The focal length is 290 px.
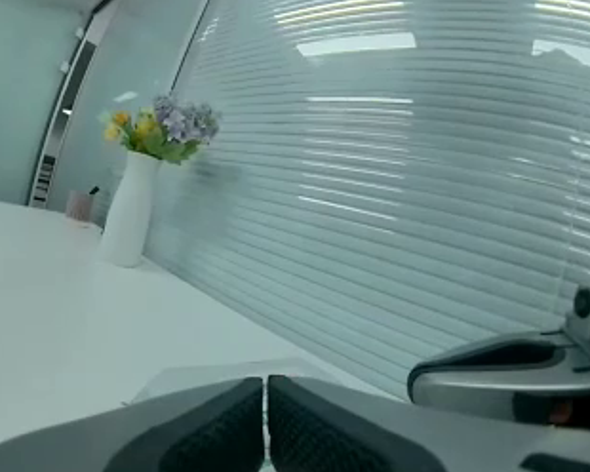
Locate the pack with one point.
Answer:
(183, 387)

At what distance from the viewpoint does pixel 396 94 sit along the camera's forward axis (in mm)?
458

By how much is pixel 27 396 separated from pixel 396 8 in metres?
0.767

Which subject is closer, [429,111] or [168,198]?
[429,111]

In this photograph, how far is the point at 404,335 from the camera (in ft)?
1.308

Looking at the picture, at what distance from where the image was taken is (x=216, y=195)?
2.083ft

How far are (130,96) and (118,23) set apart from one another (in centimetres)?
84.3

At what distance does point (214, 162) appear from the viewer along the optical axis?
25.76 inches

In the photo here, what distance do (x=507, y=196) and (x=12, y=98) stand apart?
123.46 inches

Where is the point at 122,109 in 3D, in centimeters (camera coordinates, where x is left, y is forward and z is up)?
(67.0, 97.1, 51.2)

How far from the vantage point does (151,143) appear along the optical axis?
1.753 feet

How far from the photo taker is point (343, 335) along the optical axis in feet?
1.455

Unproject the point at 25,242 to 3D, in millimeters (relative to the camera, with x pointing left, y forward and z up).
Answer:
(538, 436, -9)

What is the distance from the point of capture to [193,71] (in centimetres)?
75.8

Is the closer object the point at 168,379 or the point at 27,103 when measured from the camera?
the point at 168,379

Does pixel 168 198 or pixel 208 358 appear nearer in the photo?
pixel 208 358

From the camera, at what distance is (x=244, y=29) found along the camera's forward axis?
678mm

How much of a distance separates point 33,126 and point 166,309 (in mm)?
2739
